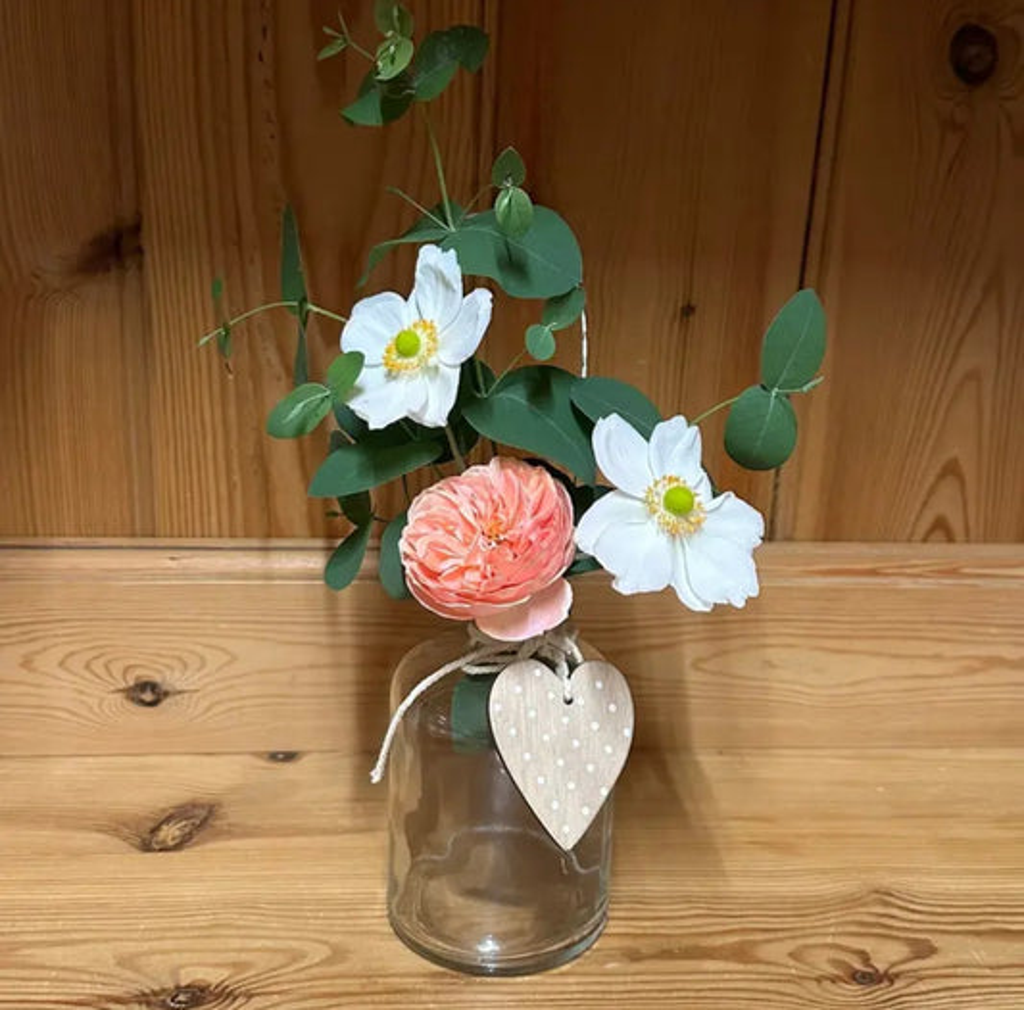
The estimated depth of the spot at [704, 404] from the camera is 86.5cm.
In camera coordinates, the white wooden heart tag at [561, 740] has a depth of 69.8cm.
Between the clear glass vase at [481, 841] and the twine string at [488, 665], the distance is 9.2cm.
